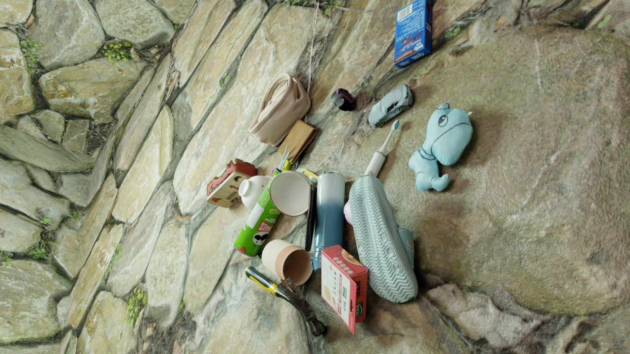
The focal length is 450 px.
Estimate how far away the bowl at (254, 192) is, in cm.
128.9
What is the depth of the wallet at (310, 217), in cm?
101.0
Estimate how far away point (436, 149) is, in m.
0.802
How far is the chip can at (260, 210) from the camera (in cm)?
118.7
